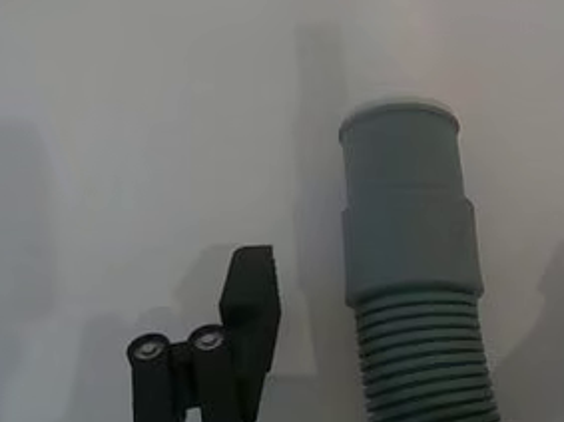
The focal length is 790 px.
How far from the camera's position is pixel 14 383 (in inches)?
7.99

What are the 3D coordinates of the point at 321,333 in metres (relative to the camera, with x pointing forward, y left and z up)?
(0.188, -0.010, -0.029)

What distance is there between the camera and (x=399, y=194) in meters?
0.161

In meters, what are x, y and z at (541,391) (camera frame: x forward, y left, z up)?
(0.167, -0.057, -0.040)

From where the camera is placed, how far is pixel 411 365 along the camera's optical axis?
150 mm

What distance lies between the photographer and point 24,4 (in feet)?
0.766

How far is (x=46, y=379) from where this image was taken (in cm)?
20.2

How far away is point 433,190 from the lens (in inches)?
6.23

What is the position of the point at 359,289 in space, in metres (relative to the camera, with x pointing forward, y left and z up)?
(0.158, -0.016, -0.016)

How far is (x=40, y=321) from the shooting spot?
206 millimetres

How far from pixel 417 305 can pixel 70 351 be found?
9.3 cm

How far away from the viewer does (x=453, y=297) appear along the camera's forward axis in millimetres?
154

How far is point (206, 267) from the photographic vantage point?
20.0cm
